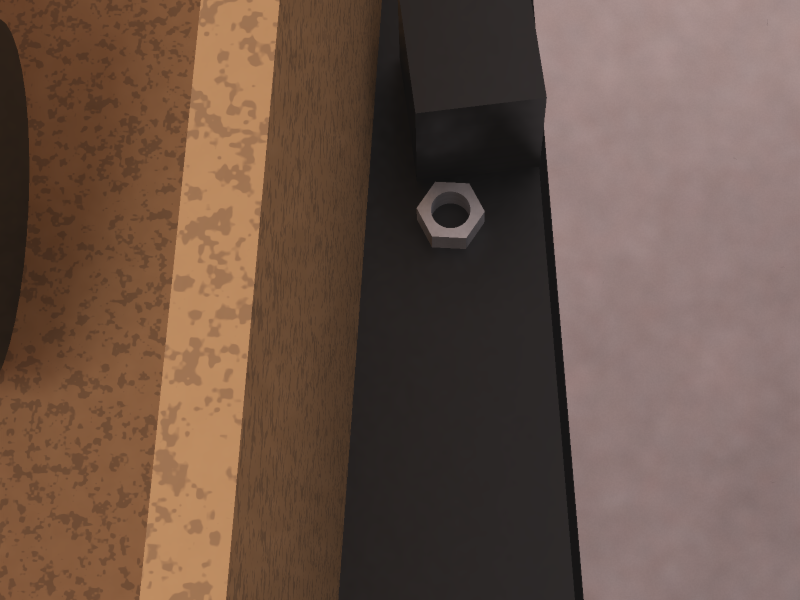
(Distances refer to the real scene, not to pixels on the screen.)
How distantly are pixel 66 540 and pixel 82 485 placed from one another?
0.040 feet

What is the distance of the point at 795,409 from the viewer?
45.35 inches

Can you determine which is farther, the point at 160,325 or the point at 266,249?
the point at 160,325

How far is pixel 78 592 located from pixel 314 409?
0.392 ft

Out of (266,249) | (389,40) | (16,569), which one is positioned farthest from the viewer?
(389,40)

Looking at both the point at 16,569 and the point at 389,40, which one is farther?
the point at 389,40

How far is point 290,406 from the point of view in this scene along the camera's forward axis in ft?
1.077

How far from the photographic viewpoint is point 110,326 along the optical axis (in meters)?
0.496

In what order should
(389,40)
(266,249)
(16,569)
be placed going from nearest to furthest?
(266,249) < (16,569) < (389,40)

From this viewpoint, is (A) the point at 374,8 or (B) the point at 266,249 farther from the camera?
(A) the point at 374,8

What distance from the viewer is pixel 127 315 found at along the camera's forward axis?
497 millimetres

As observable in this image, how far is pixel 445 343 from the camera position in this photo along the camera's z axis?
49.7cm

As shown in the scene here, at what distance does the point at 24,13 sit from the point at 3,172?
0.061 m

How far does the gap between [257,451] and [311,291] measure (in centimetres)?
7.8

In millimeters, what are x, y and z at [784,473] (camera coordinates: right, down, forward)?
(190, 86, 1141)

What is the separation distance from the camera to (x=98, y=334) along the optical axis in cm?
49.5

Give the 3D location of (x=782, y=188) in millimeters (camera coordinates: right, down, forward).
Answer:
(198, -58, 1193)

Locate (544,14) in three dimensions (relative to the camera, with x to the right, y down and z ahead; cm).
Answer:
(7.7, -15.2, 122.9)

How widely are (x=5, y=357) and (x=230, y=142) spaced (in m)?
0.225

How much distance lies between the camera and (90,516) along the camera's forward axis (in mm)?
482

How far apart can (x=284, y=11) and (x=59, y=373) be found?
0.220m

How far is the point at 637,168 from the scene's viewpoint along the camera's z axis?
119.8cm

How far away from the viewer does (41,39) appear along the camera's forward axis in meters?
0.520
